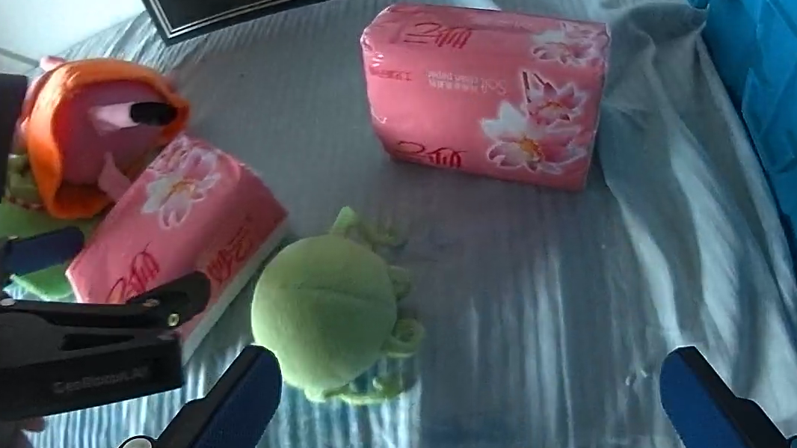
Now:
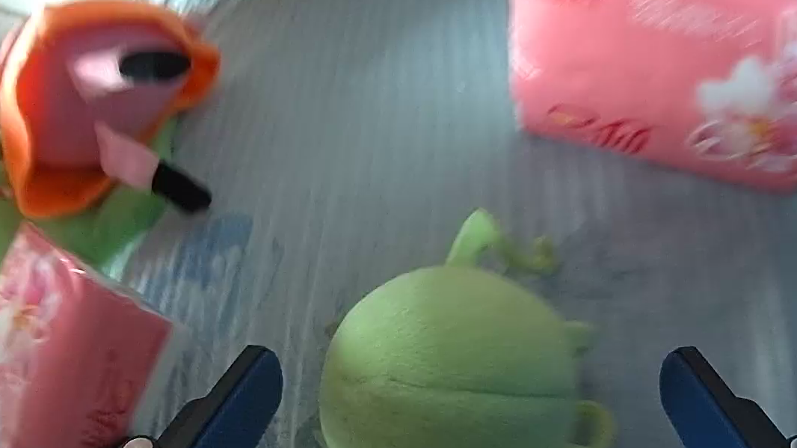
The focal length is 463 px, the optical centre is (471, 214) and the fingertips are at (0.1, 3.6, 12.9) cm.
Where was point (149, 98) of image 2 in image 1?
[141, 136]
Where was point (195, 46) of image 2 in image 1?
[173, 98]
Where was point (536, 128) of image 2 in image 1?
[395, 154]
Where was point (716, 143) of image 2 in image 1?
[504, 157]
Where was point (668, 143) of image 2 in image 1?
[475, 160]
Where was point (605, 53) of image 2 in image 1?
[419, 107]
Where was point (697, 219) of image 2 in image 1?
[503, 209]
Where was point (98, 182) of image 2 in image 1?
[103, 196]
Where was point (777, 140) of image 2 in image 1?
[545, 152]
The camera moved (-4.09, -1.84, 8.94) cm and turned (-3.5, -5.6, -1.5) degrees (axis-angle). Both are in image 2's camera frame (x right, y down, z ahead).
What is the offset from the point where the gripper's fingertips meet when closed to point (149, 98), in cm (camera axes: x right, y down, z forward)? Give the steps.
Same point in image 1: (141, 136)
Lens distortion: too large to triangulate
Estimated depth ≈ 16.5 cm
Right of the camera ≈ -14.4 cm
Down from the camera ≈ -5.2 cm
From the fingertips = (right, down, depth) − fingertips = (-14.4, -5.2, 16.5) − (0.1, 3.6, 12.9) = (-14.5, -8.8, 3.6) cm
Would the fingertips close on that exact spot? no
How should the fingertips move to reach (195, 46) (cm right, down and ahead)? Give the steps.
Same point in image 1: (173, 98)
Lens distortion: too large to triangulate
Estimated depth ≈ 19.4 cm
Right of the camera ≈ -14.1 cm
Down from the camera ≈ -8.6 cm
From the fingertips = (right, down, depth) − fingertips = (-14.1, -8.6, 19.4) − (0.1, 3.6, 12.9) = (-14.2, -12.2, 6.5) cm
Would the fingertips close on that exact spot? no
